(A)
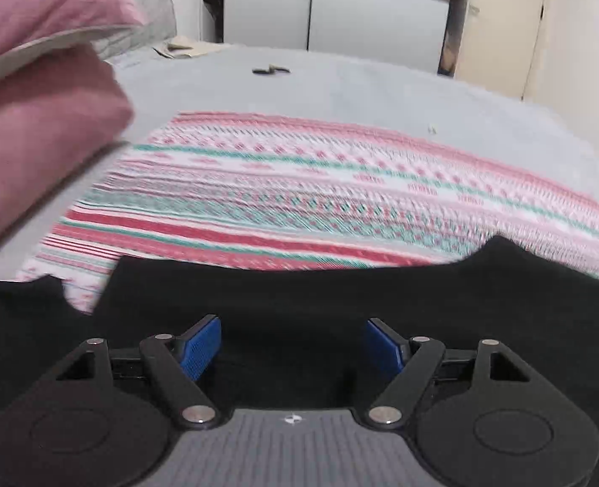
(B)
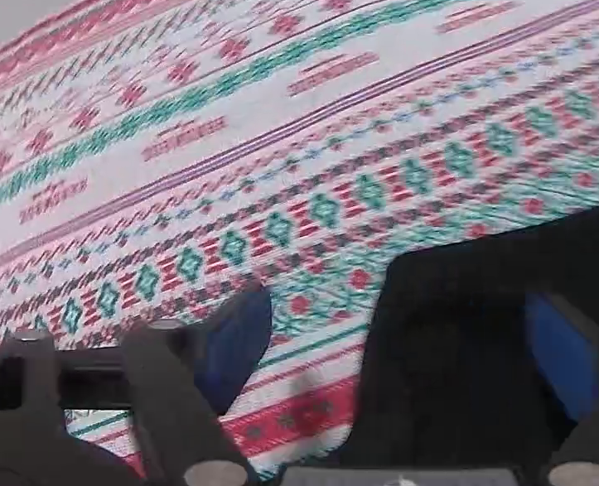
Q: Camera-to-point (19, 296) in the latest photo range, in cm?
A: 23.5 cm.
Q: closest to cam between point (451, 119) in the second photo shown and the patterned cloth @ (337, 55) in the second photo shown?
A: Point (451, 119) in the second photo shown.
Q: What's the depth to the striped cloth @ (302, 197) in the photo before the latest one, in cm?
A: 33.1 cm.
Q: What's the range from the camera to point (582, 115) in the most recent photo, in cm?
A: 19.9 cm.
